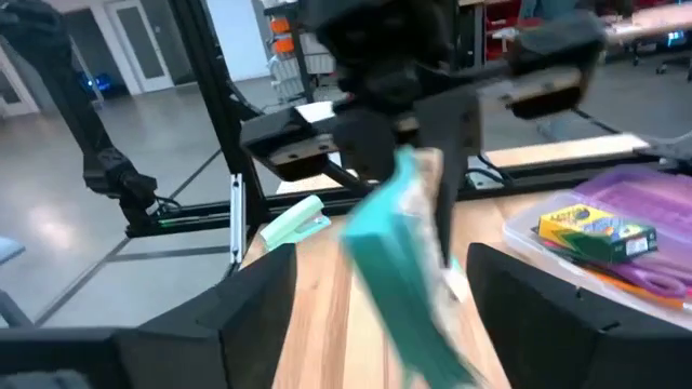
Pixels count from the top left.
L/R offset from the fingertips to the yellow-green crayon box at (607, 239): right 286 millimetres
Up or down in image to aim the fingers at the orange pencil at (671, 303): down
the orange pencil at (671, 303) lateral offset from jaws: right 319 millimetres
